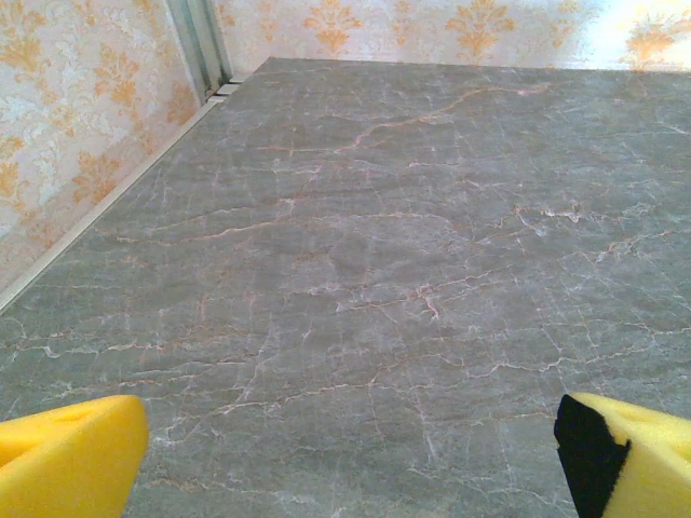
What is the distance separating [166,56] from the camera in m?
0.434

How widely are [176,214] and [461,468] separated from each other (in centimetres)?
22.7

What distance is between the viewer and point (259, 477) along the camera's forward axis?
0.162 metres

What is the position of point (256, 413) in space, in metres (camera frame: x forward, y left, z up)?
(0.180, 0.036, -0.066)

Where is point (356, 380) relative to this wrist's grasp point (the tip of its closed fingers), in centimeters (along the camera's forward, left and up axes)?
(9.4, -0.6, -1.8)

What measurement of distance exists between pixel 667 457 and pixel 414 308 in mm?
150

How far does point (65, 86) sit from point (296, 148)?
0.191 meters

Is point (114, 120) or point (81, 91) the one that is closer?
point (81, 91)

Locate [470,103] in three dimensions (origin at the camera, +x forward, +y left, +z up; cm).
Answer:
(35.7, -11.0, 13.3)

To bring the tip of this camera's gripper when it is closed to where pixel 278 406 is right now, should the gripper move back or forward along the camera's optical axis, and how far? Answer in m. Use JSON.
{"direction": "forward", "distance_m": 0.088}

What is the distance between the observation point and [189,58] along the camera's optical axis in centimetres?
46.2

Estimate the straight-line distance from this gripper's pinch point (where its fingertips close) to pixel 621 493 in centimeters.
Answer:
5.2

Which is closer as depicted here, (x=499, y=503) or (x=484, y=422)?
(x=499, y=503)

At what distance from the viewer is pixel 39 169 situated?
32.3 centimetres

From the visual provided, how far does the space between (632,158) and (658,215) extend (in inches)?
2.40

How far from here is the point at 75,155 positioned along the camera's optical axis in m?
0.351

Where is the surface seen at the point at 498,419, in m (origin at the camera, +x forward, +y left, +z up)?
(0.170, -0.064, -0.064)

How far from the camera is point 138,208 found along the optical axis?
0.953ft

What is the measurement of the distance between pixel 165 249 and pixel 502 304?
196 millimetres

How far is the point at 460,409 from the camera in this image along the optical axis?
174mm

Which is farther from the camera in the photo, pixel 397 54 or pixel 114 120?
pixel 397 54

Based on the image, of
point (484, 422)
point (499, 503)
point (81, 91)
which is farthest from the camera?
point (81, 91)

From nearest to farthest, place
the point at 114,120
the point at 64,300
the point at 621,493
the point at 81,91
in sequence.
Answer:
1. the point at 621,493
2. the point at 64,300
3. the point at 81,91
4. the point at 114,120

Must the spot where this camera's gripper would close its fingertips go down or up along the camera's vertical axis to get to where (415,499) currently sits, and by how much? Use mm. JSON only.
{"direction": "down", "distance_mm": 52}

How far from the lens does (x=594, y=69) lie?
15.12 inches

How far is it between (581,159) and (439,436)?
0.223 meters

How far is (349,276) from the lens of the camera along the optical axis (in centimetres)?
23.1
